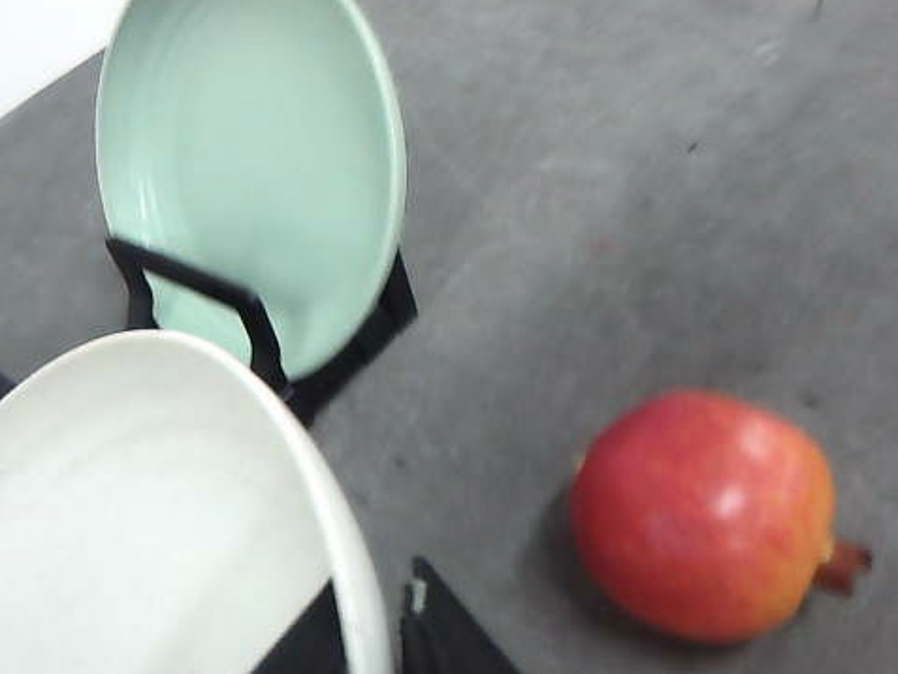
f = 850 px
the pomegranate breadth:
0.079 m
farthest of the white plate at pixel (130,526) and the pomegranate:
The pomegranate
